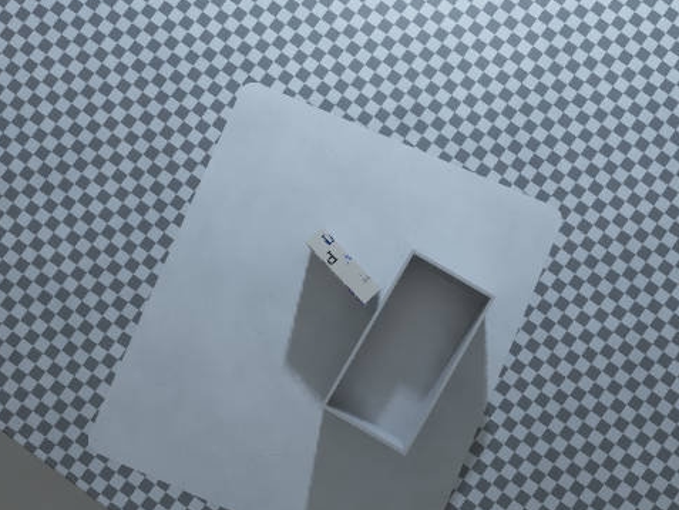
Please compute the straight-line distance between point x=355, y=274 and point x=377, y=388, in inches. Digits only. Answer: 5
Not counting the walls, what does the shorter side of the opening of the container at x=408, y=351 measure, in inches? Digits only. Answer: 3
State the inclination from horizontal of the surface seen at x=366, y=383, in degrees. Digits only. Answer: 0
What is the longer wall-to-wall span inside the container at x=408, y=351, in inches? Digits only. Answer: 6
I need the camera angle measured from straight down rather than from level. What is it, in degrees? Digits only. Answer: 6
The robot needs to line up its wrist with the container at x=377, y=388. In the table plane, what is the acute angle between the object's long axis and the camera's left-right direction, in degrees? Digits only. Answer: 60
